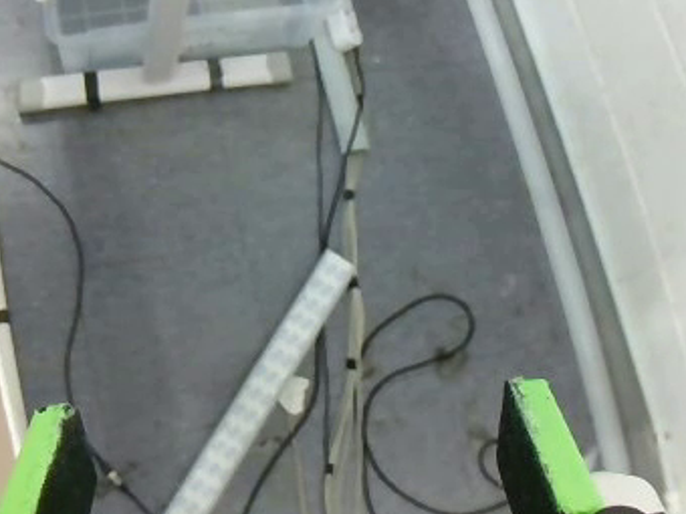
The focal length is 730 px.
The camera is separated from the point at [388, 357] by 1.27 m.
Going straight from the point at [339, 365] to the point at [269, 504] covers 0.26 m.
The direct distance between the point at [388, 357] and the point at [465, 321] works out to 0.17 m.
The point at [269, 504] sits 1.15 m from the camera.
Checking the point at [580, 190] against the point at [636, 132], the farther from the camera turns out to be the point at [580, 190].
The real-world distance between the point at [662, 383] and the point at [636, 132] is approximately 0.47 m.
